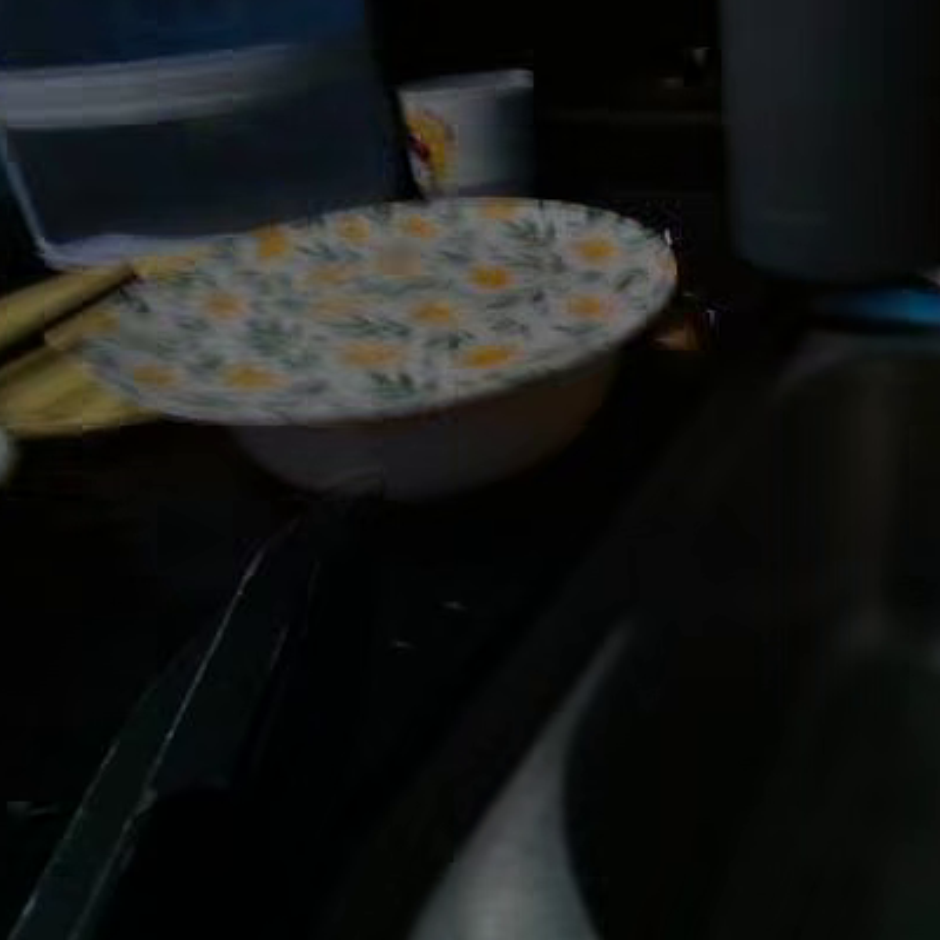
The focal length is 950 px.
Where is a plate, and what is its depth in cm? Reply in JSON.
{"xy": [381, 311], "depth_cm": 35.9}
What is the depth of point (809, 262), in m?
0.420
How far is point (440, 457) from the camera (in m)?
0.276
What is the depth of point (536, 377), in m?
0.276
